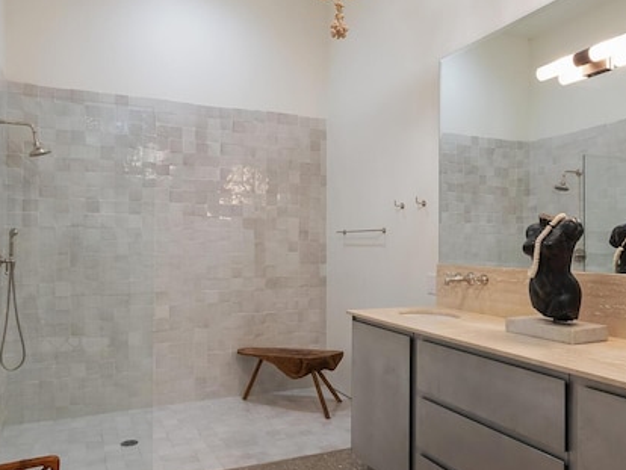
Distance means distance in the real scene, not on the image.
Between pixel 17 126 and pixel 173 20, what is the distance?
1439 millimetres

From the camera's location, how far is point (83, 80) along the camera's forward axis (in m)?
3.53

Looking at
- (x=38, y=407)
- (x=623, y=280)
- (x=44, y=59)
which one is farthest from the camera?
(x=44, y=59)

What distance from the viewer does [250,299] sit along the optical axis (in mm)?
4004

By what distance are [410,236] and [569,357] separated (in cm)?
166

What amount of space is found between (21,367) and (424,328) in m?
2.22

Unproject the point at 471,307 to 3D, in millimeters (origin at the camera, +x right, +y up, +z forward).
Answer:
(841, -387, 2690)

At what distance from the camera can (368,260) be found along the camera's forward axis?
12.0 feet

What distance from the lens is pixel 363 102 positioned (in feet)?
12.3

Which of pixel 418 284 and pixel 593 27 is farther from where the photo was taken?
pixel 418 284

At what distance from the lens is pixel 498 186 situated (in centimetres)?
260

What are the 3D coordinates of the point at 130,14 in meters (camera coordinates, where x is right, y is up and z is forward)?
(-1.33, 1.61, 3.66)

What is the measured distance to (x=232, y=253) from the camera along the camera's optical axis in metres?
3.95

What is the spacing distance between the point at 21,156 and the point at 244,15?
2.01m

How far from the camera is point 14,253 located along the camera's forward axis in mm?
2911

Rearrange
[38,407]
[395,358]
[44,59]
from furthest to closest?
[44,59] → [38,407] → [395,358]

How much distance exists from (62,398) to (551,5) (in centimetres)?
322

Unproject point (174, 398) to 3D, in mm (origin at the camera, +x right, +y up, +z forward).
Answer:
(-1025, -1209, 3718)

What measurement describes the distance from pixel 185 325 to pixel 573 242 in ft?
9.16

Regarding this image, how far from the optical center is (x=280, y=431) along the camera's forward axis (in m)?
3.22

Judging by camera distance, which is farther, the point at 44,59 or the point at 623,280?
the point at 44,59

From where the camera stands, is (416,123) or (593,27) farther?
(416,123)

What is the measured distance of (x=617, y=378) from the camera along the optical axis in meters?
1.36
